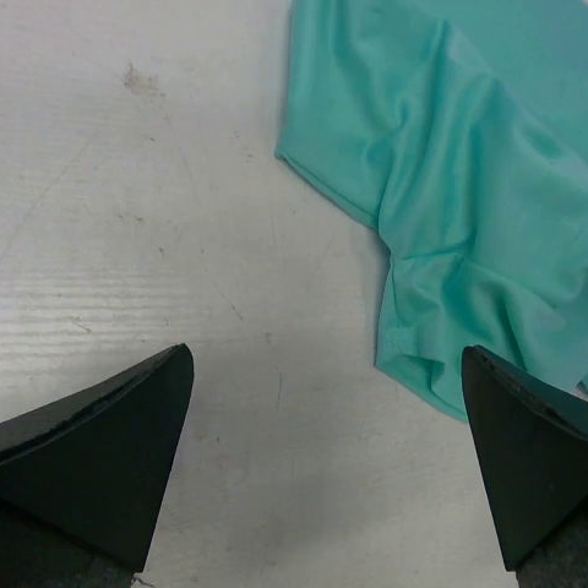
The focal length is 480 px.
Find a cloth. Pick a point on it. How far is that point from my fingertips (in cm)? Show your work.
Where the fingertips would meet: at (327, 355), depth ≈ 14.9 cm
Cloth: at (516, 260), depth ≈ 25.1 cm
Forward = object depth − fingertip depth = 25.1 − 14.9 = 10.2 cm
Right of the fingertips ≈ 9.5 cm
Down from the fingertips ≈ -3.8 cm
Total distance = √(forward² + right² + down²) = √(10.2² + 9.5² + (-3.8)²) = 14.4 cm
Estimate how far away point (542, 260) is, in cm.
25.5
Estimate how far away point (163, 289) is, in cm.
22.0
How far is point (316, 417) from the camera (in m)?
0.24
